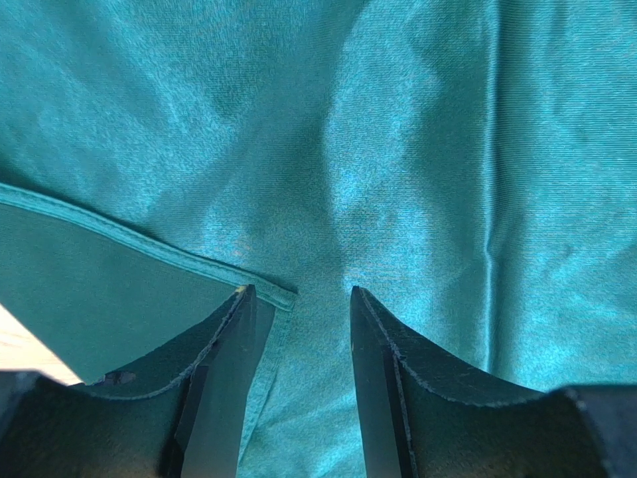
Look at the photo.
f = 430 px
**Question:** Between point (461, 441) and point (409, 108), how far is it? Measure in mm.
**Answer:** 124 millimetres.

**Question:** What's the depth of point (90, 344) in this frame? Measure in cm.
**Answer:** 18.6 centimetres.

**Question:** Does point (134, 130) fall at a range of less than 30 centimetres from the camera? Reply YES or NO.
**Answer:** YES.

